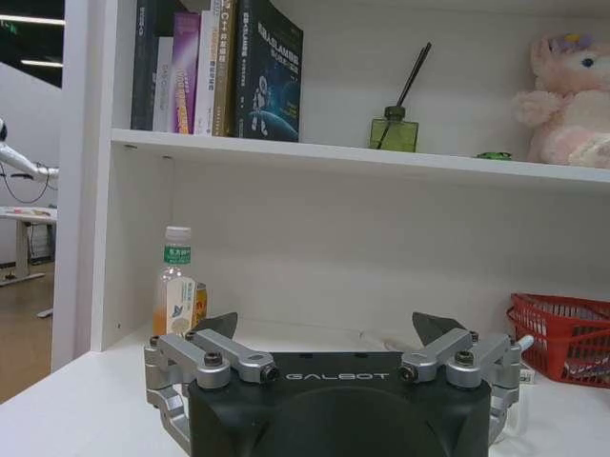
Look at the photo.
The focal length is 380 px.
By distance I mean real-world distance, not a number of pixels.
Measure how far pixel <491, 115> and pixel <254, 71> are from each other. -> approximately 0.470 m
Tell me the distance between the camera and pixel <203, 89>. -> approximately 0.588 m
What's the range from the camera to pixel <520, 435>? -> approximately 0.453 m
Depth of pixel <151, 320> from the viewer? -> approximately 0.733 m
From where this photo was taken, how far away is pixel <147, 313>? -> approximately 0.713 m
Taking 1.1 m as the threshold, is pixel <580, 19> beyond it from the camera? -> no
